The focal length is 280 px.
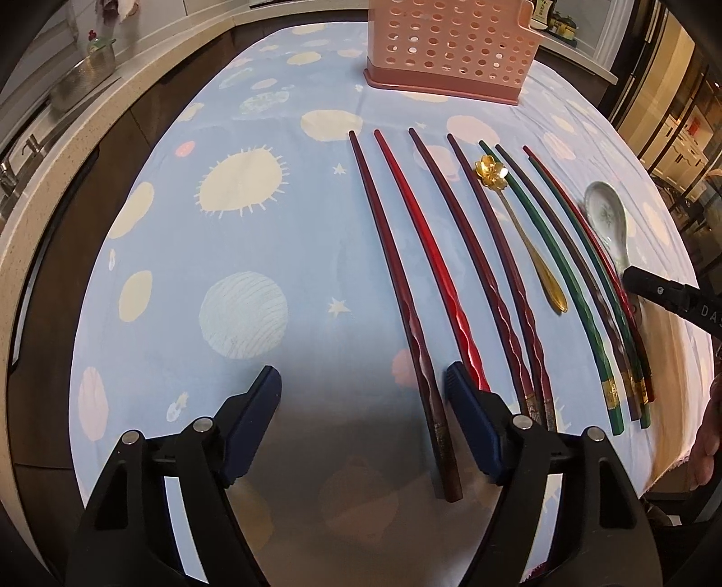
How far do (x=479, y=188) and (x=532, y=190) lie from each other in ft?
0.166

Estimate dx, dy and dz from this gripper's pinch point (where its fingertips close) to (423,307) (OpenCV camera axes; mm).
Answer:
(30, -28, 2)

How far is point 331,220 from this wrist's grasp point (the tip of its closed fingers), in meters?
0.081

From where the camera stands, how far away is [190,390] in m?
0.112

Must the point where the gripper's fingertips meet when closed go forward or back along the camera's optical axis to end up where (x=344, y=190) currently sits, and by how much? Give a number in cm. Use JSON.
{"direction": "forward", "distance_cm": 3.1}

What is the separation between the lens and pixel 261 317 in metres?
0.129

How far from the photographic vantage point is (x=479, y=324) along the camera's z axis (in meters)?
0.129

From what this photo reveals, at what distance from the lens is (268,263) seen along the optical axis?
141 mm

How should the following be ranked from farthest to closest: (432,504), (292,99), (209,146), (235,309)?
1. (292,99)
2. (209,146)
3. (235,309)
4. (432,504)

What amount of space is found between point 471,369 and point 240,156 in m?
0.207

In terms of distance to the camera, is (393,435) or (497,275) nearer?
(393,435)

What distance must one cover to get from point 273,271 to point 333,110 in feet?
0.527

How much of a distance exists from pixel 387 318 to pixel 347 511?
9.3 centimetres

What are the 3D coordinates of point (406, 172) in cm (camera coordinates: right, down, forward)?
(2.9, -7.9, 17.0)

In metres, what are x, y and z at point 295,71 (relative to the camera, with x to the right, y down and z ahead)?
(-0.079, -0.263, 0.246)

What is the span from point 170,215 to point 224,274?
7.5 centimetres

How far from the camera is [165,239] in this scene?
0.147 m

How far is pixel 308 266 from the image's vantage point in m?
0.140

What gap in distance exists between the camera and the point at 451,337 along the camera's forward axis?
12.6 centimetres

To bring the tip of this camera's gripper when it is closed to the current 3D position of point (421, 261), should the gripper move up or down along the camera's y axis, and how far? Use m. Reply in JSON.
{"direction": "up", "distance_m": 0.052}

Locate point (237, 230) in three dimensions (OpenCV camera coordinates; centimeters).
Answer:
(-7.3, -3.7, 14.9)

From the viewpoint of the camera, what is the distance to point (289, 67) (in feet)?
0.834

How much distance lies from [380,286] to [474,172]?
0.113 meters

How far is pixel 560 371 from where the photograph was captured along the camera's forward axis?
4.66 inches

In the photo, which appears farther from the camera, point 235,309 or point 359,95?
point 359,95

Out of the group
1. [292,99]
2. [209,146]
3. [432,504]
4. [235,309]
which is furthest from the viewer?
[292,99]

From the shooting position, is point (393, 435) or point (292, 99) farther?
point (292, 99)
